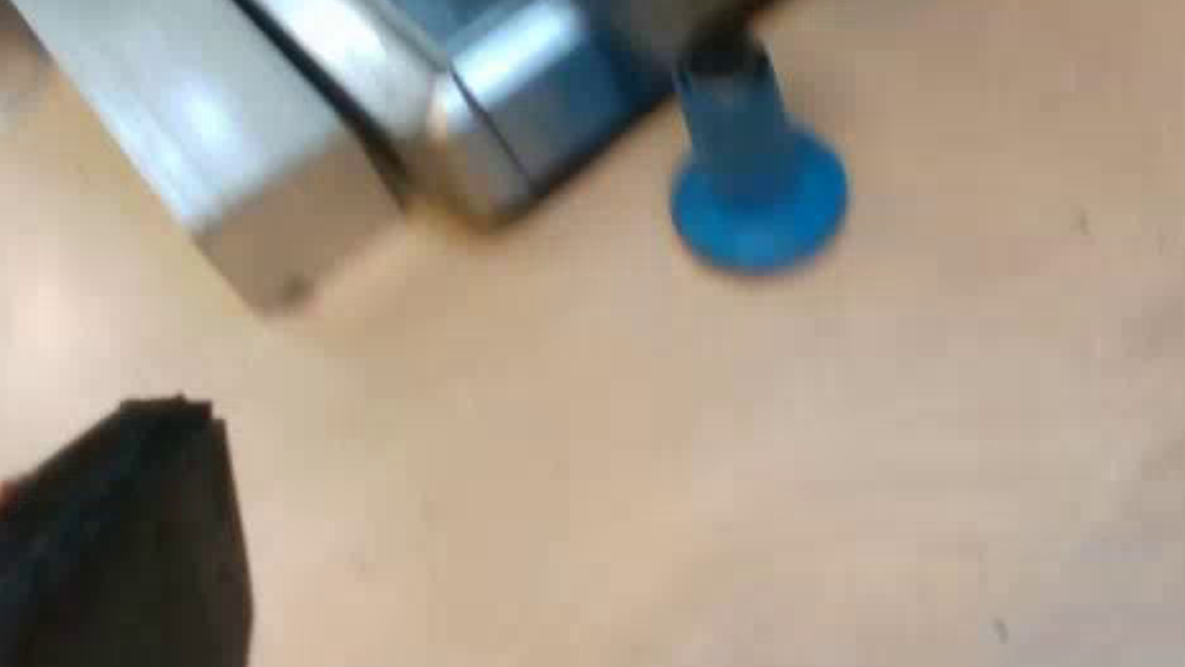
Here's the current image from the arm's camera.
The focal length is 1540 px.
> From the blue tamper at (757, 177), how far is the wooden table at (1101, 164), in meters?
0.100 meters
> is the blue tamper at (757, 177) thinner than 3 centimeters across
No
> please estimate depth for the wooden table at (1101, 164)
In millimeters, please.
432 millimeters
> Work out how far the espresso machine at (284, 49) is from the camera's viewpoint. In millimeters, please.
459 millimeters
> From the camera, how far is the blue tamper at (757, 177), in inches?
16.1 inches
